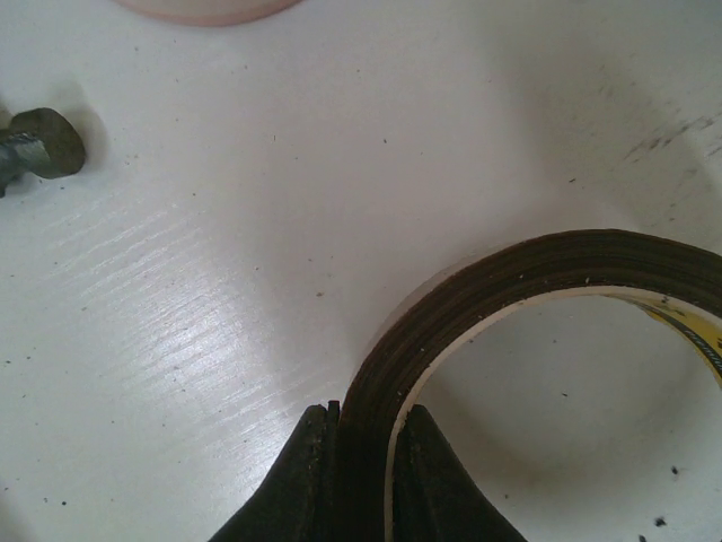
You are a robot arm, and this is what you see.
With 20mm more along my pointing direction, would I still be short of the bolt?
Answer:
yes
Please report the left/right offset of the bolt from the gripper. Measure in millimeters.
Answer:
left by 84mm
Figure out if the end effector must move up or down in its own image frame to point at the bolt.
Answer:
up
